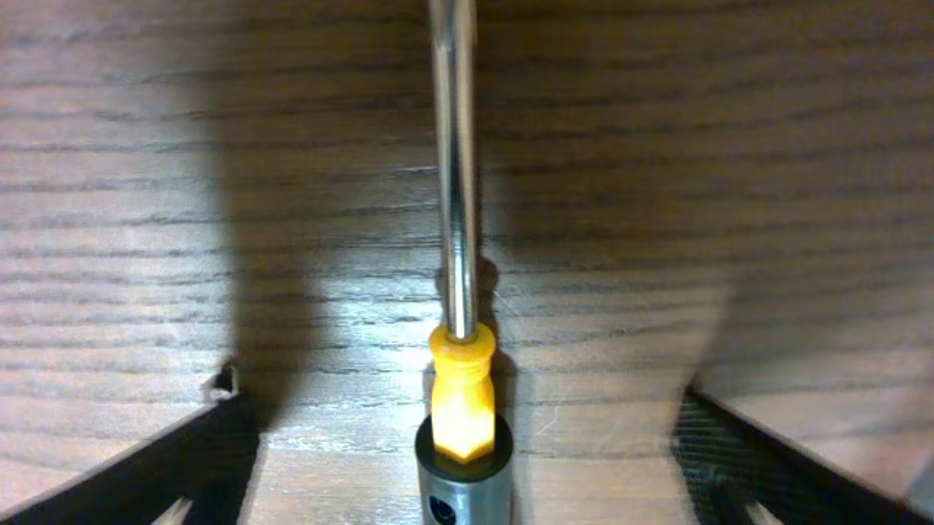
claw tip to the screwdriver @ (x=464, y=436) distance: 1.7cm.
